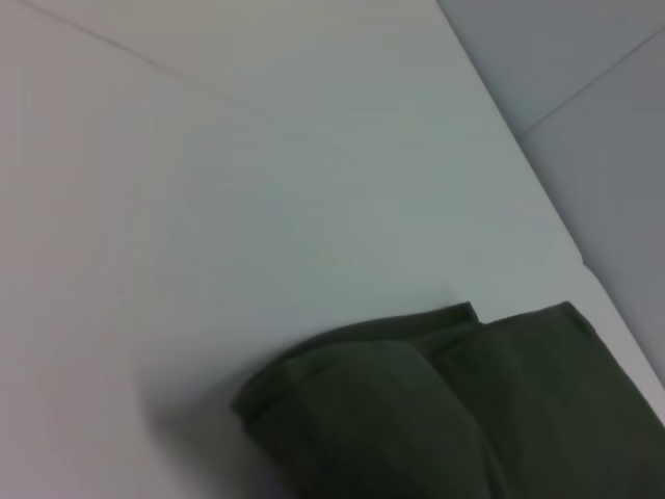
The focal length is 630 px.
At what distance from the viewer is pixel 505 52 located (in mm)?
858

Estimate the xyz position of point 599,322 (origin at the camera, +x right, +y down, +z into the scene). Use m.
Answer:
(0.267, 0.067, 0.623)

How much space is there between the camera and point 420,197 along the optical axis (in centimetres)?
46.5

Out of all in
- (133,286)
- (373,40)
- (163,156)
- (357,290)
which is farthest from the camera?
(373,40)

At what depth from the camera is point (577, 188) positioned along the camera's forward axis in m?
0.768

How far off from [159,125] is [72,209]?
0.077 meters

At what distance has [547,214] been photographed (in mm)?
718

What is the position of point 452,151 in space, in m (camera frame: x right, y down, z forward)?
(0.118, -0.095, 0.590)

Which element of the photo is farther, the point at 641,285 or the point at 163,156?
the point at 641,285

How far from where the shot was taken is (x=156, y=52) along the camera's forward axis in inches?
12.38

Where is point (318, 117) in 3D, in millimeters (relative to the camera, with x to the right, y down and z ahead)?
(-4, -88, 411)

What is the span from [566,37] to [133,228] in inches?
28.75

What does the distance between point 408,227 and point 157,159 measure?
0.197 meters

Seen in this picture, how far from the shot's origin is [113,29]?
0.299 m

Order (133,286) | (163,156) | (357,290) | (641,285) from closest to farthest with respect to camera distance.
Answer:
(133,286) < (163,156) < (357,290) < (641,285)

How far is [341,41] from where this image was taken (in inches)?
20.90

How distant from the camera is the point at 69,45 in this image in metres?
0.268

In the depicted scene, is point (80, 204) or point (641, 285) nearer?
point (80, 204)

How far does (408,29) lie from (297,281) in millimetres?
528

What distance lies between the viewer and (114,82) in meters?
0.276

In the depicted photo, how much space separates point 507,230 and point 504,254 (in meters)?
0.053

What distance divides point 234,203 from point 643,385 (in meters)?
0.500

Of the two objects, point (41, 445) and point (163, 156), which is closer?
point (41, 445)
